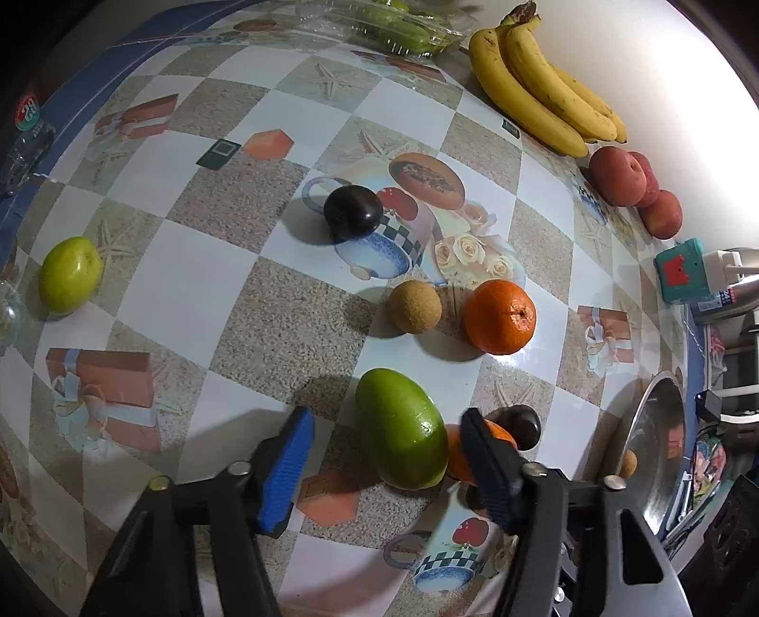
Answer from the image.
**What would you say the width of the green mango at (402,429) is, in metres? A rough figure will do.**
0.03 m

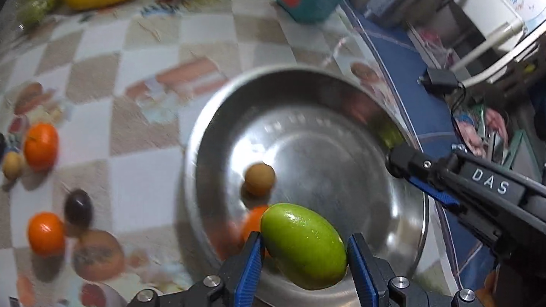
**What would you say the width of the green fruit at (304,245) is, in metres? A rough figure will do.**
0.03 m

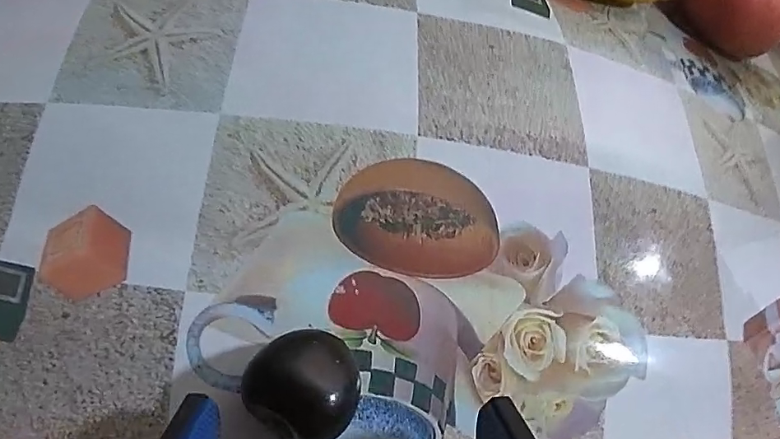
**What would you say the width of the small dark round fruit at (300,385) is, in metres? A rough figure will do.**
0.03 m

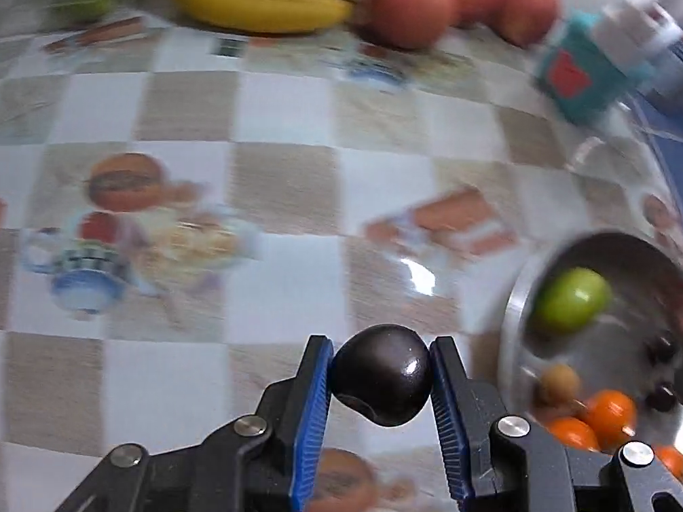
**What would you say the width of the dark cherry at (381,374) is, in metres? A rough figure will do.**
0.03 m

